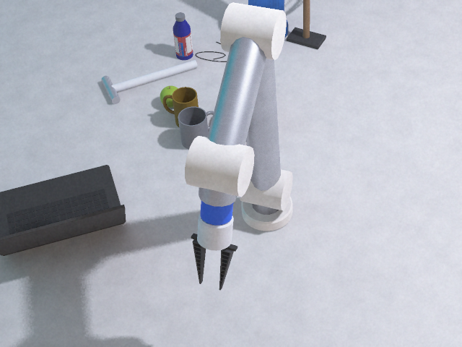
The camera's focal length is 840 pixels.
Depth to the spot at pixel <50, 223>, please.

2.18 m

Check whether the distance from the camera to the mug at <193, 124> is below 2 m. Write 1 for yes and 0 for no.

0

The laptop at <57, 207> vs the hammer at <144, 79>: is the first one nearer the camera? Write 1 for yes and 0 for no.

1

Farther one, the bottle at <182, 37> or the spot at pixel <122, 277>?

The bottle at <182, 37>

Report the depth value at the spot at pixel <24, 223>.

2.19 m

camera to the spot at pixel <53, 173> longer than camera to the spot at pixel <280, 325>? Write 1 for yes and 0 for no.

1

